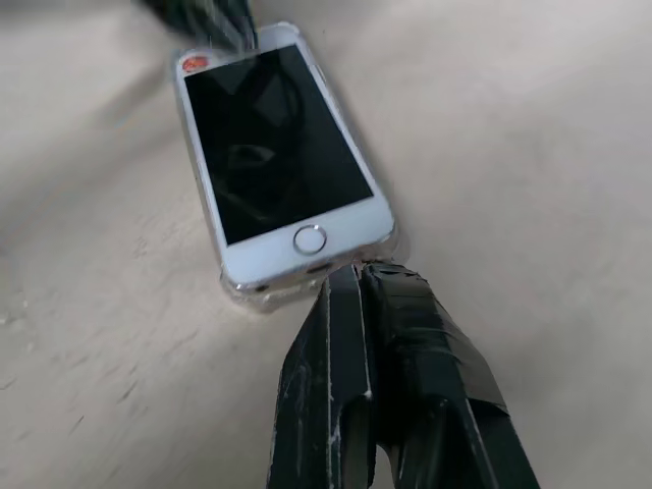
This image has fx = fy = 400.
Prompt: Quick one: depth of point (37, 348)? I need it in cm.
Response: 13.0 centimetres

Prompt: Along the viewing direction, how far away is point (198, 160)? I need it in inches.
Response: 5.6 inches

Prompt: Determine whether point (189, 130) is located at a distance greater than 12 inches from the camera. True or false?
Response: false

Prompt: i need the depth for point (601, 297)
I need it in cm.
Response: 12.6 centimetres

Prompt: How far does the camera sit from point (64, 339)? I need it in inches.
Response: 5.1 inches

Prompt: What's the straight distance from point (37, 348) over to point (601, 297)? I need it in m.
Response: 0.182 metres

